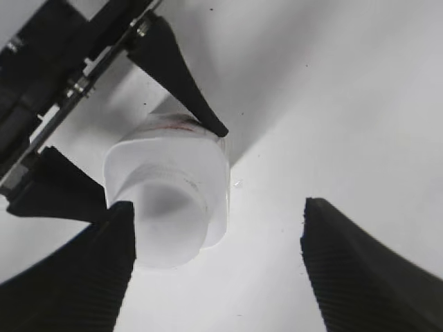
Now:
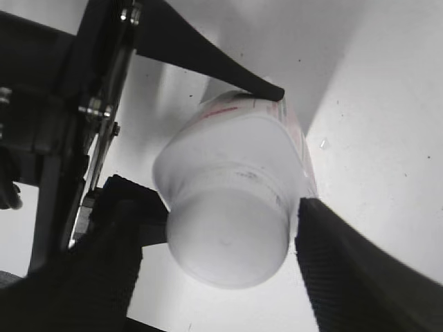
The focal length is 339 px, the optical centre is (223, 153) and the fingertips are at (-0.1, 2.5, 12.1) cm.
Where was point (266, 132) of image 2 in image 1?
[212, 155]
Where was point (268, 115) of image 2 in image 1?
[216, 145]
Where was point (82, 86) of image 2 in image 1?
[76, 64]
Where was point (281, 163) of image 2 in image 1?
[215, 183]
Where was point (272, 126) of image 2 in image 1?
[217, 154]
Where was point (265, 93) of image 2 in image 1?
[214, 127]
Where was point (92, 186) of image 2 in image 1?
[36, 149]
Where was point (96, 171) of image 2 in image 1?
[46, 137]
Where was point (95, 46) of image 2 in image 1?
[99, 35]
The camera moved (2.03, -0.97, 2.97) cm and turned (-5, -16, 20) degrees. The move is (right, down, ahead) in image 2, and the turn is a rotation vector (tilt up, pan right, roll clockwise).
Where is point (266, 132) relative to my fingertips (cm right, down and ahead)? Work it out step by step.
Match in image 1: (212, 155)
Lens distortion: small
Without the rotation = (212, 155) rotated by (5, 16, -20) degrees = (303, 112)
Disparity in x = 303 - 266 = 37 px
Pixels from centre = 303 - 223 = 80 px
Depth = (focal length * move right - pixels from centre * move ahead) / disparity = (339 * 2.03 - 80 * 2.97) / 37 = (688.17 - 237.6) / 37 = 450.57 / 37 = 12.2 cm
Right of the camera = (x - centre x) * depth / focal length = (266 - 223) * 12.2 / 339 = 1.5 cm
Down from the camera = (y - centre y) * depth / focal length = (132 - 153) * 12.2 / 339 = -0.8 cm
From the fingertips = (right, down, depth) - fingertips = (1.5, -0.8, 12.2) - (-0.1, 2.5, 12.1) = (1.6, -3.3, 0.1) cm
Would closing now pinch that exact spot? no
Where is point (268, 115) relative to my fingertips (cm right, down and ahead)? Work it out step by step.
Match in image 1: (216, 145)
Lens distortion: small
Without the rotation = (216, 145) rotated by (5, 16, -20) degrees = (303, 101)
Disparity in x = 303 - 268 = 35 px
Pixels from centre = 303 - 223 = 80 px
Depth = (focal length * move right - pixels from centre * move ahead) / disparity = (339 * 2.03 - 80 * 2.97) / 35 = (688.17 - 237.6) / 35 = 450.57 / 35 = 12.9 cm
Right of the camera = (x - centre x) * depth / focal length = (268 - 223) * 12.9 / 339 = 1.7 cm
Down from the camera = (y - centre y) * depth / focal length = (115 - 153) * 12.9 / 339 = -1.4 cm
From the fingertips = (right, down, depth) - fingertips = (1.7, -1.4, 12.9) - (-0.1, 2.5, 12.1) = (1.8, -3.9, 0.8) cm
Would closing now pinch that exact spot? no
